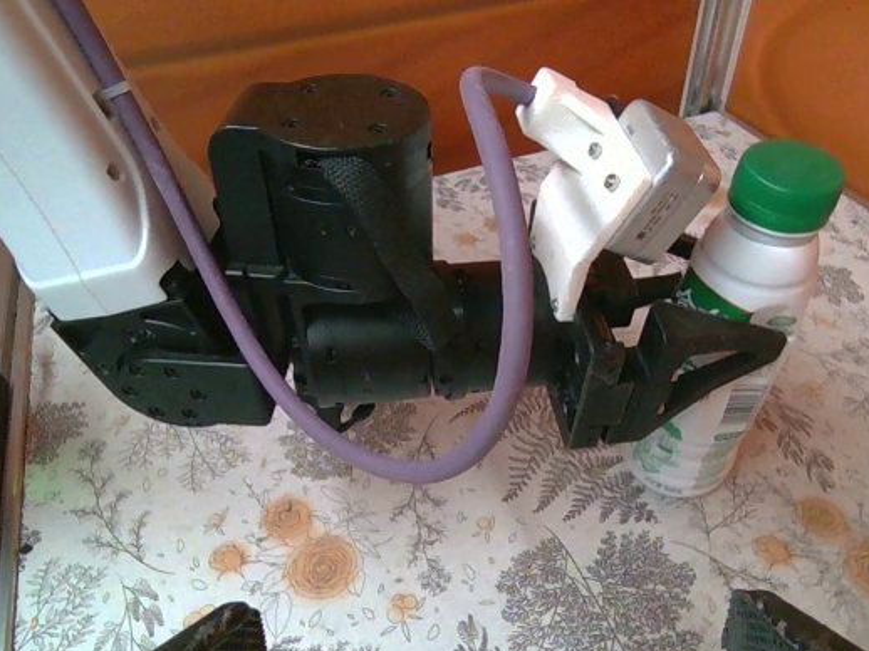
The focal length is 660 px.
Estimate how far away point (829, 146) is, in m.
0.663
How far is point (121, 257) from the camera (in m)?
0.212
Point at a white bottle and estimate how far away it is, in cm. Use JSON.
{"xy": [752, 272], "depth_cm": 27.0}
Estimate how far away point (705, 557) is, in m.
0.362
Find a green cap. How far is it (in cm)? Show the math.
Position in the image: (789, 183)
Endpoints: (737, 166), (833, 205)
Size in the image = sqrt((833 - 737)^2 + (205 - 166)^2) = 104 px
Physical size ≈ 3.9 cm
Depth = focal length * physical size / size in the image = 660 * 3.9 / 104 = 24.8 cm
